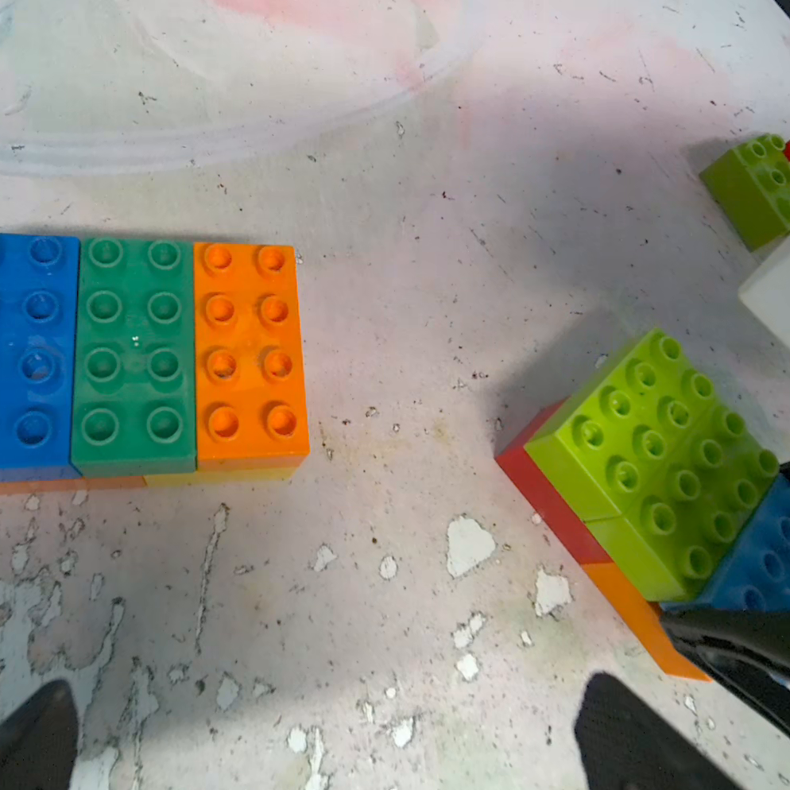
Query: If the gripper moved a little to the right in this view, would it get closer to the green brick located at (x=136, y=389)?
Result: no
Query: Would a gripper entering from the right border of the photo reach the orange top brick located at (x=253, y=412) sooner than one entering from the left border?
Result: no
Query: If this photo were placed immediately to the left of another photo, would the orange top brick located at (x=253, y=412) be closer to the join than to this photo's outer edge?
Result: no
